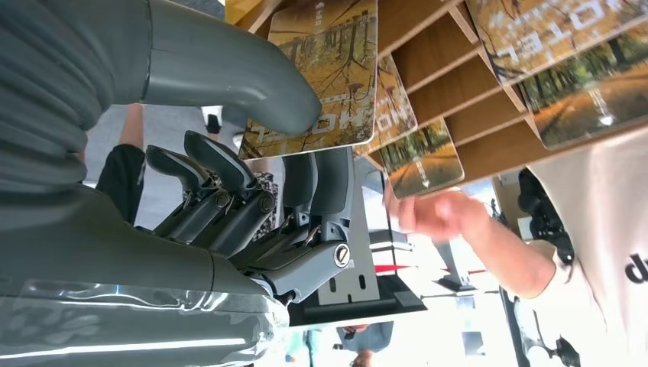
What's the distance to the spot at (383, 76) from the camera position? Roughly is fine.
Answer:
0.13 metres
